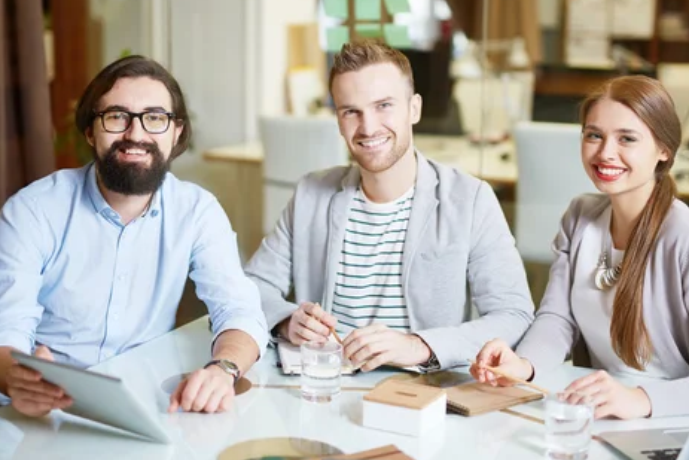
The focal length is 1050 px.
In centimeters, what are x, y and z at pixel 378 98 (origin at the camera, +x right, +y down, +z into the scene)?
(8, -29, 231)

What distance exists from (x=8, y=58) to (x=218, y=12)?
1315 mm

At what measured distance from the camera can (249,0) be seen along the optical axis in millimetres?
4522

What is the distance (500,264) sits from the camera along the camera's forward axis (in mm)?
2327

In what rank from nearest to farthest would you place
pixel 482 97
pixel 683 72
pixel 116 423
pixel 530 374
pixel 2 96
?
pixel 116 423, pixel 530 374, pixel 2 96, pixel 482 97, pixel 683 72

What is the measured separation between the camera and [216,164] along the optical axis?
4.69m

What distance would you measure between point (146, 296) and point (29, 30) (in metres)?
1.62

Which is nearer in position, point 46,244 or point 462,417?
point 462,417

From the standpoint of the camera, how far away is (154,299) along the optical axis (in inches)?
86.9

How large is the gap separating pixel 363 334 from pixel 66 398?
556 millimetres

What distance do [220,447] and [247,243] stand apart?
3.01m

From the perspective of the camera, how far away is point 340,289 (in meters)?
2.38

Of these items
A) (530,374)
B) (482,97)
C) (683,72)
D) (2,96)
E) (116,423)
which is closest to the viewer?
(116,423)

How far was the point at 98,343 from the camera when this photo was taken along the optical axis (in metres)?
2.17

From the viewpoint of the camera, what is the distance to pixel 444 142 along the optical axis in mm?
4345

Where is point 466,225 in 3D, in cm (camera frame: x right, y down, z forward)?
(27, -1, 232)

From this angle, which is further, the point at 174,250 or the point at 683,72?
the point at 683,72

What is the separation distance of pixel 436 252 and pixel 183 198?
22.3 inches

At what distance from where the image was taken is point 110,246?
2.15 meters

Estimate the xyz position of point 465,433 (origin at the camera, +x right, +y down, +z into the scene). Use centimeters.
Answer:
(19, 32, 168)

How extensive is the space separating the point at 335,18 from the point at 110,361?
8.34ft

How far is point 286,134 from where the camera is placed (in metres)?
4.24

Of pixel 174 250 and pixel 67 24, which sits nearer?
pixel 174 250
